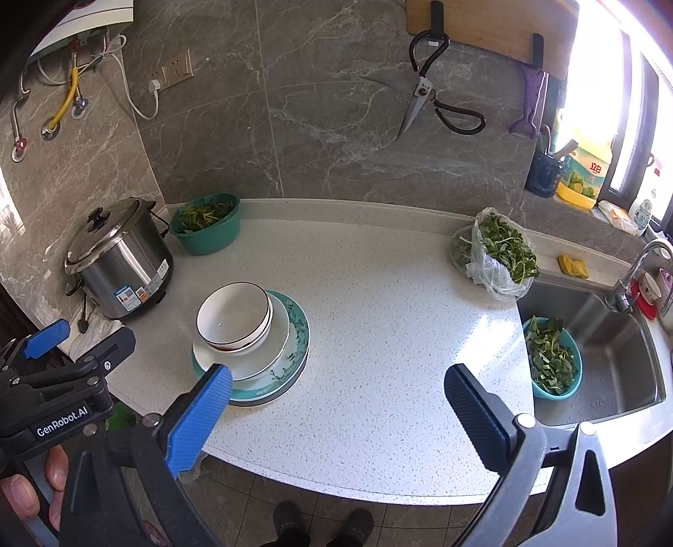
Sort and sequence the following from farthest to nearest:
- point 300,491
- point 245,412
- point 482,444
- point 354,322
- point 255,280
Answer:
1. point 300,491
2. point 255,280
3. point 354,322
4. point 245,412
5. point 482,444

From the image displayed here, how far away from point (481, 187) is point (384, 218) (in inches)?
10.18

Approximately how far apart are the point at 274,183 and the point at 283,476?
2.090 ft

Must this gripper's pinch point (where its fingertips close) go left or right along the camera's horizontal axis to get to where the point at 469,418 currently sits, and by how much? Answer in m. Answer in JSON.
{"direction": "right", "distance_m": 0.050}

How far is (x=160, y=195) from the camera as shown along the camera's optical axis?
696 millimetres

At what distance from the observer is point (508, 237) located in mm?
464

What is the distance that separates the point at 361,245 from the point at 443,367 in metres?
0.336

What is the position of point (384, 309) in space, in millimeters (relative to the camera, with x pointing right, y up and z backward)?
(88, -35, -479)

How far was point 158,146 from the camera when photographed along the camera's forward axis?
1.820 ft

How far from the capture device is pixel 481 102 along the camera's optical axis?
1.156 ft

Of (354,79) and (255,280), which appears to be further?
(255,280)

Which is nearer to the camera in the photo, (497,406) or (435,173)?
(497,406)

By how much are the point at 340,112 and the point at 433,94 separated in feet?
0.639

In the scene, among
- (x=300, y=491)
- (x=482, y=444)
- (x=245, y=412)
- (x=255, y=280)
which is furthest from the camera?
(x=300, y=491)

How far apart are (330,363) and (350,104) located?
500 millimetres

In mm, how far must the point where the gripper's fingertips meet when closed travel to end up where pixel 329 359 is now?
295

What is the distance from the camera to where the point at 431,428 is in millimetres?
328

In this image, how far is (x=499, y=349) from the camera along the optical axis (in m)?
0.406

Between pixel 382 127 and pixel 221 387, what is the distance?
543mm

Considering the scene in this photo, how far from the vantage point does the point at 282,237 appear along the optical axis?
63.5 centimetres

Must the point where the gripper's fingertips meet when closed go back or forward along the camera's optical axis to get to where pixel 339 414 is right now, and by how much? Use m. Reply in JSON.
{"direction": "forward", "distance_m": 0.221}

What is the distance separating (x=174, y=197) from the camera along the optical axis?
2.313ft

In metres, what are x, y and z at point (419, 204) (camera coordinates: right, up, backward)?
(0.198, 0.208, -0.579)

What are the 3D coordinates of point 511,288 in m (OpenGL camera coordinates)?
(0.358, 0.005, -0.445)

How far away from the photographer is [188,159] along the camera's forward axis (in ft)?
1.923

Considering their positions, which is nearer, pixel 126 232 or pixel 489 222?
pixel 126 232

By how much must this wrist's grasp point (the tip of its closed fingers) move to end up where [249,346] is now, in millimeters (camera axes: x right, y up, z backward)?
(-121, -40, -206)
